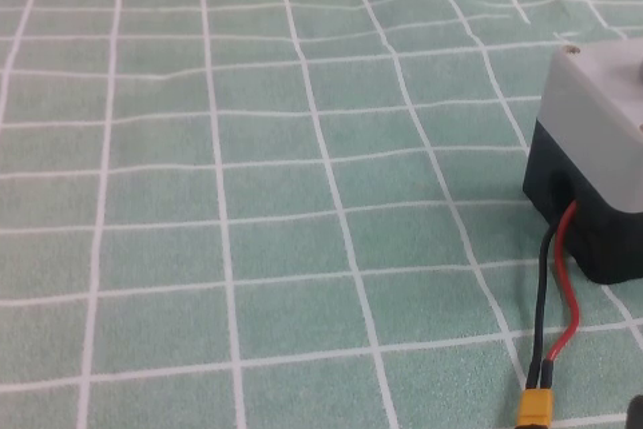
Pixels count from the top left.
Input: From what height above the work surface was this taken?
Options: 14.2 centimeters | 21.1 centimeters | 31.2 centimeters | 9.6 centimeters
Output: 21.1 centimeters
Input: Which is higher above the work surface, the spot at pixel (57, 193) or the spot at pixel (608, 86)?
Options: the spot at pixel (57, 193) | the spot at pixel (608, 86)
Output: the spot at pixel (608, 86)
